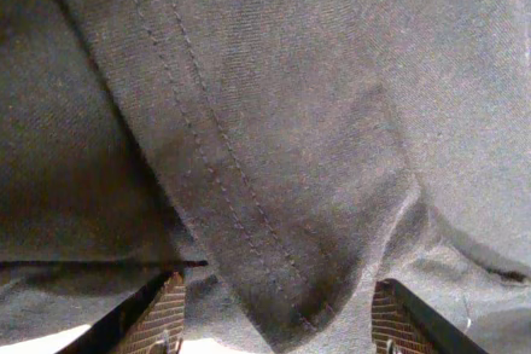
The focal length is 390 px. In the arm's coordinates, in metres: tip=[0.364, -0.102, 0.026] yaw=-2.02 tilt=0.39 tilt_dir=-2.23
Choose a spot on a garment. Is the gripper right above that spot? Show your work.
Garment: at (380, 98)
Spot straight below the gripper: (264, 265)
Gap right in the image ~ 0.047 m
Gap up in the image ~ 0.032 m
Image right, in the arm's axes = (cos(yaw), sin(yaw)) = (cos(-2.02), sin(-2.02)) = (-0.434, -0.901)
Image up, in the arm's axes = (-sin(yaw), cos(yaw)) = (0.901, -0.434)
Move = gap right * image right + gap up * image up = 0.047 * (-0.434, -0.901) + 0.032 * (0.901, -0.434) = (0.008, -0.056) m
New position = tip + move = (0.364, -0.102) + (0.008, -0.056) = (0.372, -0.158) m
Distance to move = sqrt(0.008**2 + (-0.056)**2) = 0.057 m
Lined up (within 0.02 m)? 0.057 >= 0.02, so no
